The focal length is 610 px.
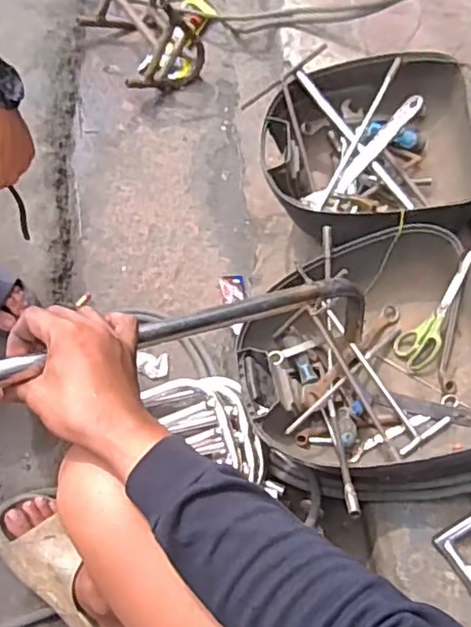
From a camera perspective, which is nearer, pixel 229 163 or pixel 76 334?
pixel 76 334

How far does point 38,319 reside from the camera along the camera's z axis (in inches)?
19.01

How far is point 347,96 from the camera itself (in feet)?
4.282

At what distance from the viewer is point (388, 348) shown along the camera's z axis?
103.6cm

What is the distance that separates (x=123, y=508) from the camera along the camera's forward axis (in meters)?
0.447

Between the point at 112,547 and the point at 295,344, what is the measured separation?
24.80 inches

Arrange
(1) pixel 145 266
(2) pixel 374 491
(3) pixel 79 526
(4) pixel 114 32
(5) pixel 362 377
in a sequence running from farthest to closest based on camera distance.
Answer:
(4) pixel 114 32 → (1) pixel 145 266 → (5) pixel 362 377 → (2) pixel 374 491 → (3) pixel 79 526

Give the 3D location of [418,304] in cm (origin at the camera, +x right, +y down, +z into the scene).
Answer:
(31.8, -1.0, 107.5)

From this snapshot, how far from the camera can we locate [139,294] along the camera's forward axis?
1.256 meters

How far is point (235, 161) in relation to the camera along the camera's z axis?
4.884ft

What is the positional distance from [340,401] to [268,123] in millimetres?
538

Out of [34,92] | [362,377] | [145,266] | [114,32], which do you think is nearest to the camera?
[362,377]

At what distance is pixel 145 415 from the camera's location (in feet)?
1.505

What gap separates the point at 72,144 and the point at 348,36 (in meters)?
0.672

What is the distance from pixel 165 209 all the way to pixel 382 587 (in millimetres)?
1110

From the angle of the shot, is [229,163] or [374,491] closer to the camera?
[374,491]

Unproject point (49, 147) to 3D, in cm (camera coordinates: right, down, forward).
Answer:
(-41.1, -35.8, 142.3)

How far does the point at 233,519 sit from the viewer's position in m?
0.406

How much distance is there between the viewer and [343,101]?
1.295 m

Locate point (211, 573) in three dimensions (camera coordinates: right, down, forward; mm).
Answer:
(-16, 179, 396)

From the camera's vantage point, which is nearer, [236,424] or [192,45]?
[236,424]

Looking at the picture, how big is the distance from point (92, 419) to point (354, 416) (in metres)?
0.613

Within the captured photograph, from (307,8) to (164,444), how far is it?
4.695 ft
